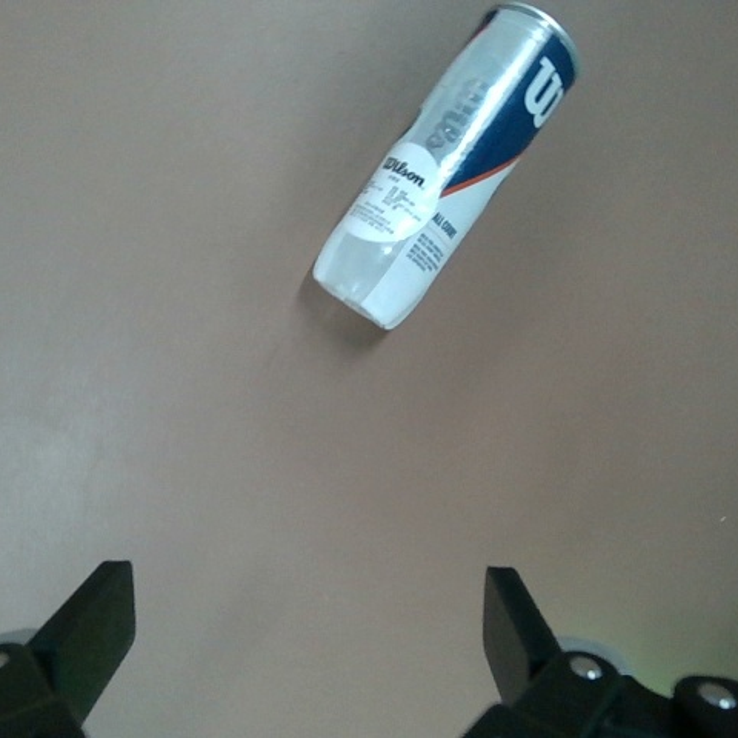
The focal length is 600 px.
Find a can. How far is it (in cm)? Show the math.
Location: (415, 208)
Edges: (406, 131), (493, 192)
Size in the image = sqrt((493 - 406)^2 + (192 - 131)^2) = 106 px
Actual size ≈ 6.8 cm
Distance from the camera = focal length * actual size / size in the image = 600 * 6.8 / 106 = 38.5 cm
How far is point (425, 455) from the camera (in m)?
0.485
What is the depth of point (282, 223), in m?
0.425
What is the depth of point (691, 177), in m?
0.488
